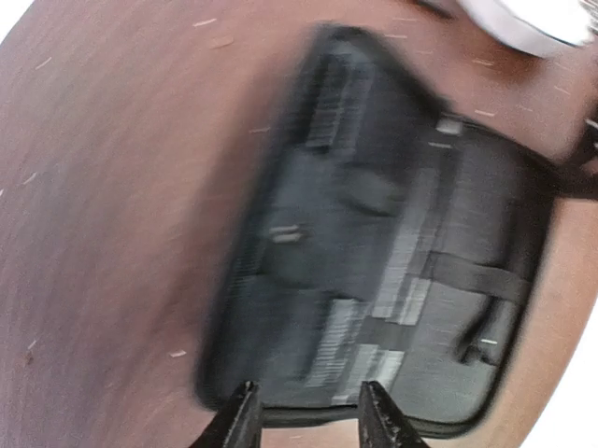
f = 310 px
- Estimate how far the black case at (x=385, y=259) sits to the left or right of the gripper tips. Measure in centimetres.
- right: 4.6 cm
- What advance is still needed to bring the fingertips level with the black case at (x=385, y=259) in centimetres?
- about 10.2 cm
